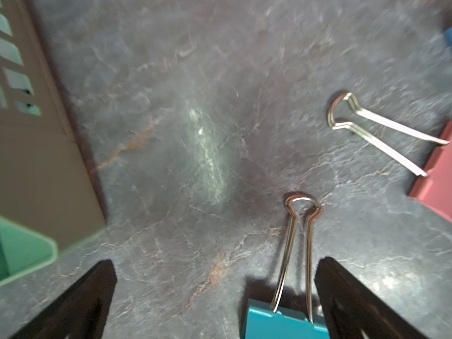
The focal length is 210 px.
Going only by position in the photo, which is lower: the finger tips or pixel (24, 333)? In the photo, pixel (24, 333) appears lower than the finger tips.
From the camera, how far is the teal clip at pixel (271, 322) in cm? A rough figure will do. 13 cm, roughly.
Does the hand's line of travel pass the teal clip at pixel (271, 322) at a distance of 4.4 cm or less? no
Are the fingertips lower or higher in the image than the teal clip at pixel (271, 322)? The fingertips are higher in the image.
